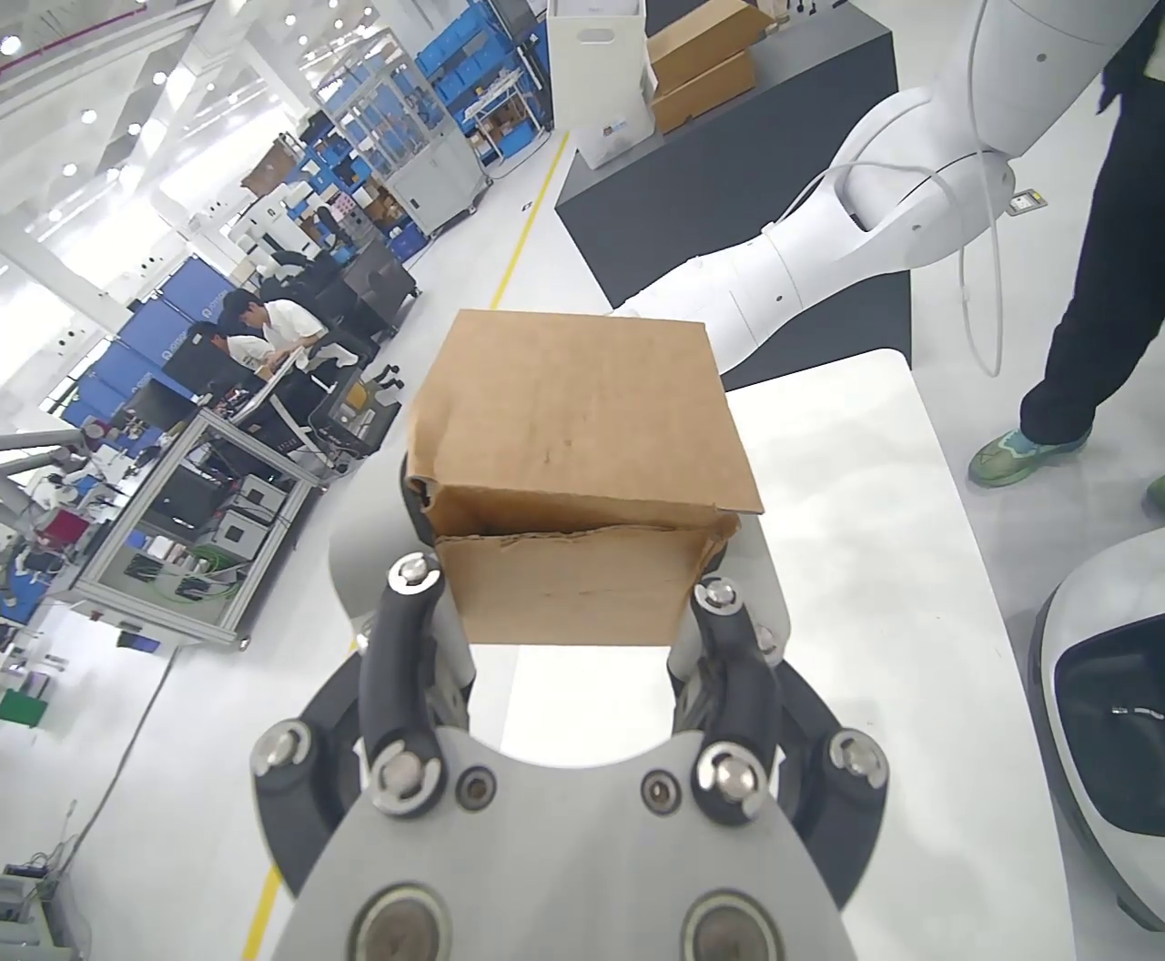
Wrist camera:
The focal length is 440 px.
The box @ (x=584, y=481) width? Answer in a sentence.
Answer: My estimate is 7.9 cm.
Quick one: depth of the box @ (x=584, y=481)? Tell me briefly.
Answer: Depth: 9.8 cm.
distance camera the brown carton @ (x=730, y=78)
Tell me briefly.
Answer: About 84.4 cm from the camera.
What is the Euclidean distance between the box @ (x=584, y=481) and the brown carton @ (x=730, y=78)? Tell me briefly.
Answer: 117.1 cm or so.
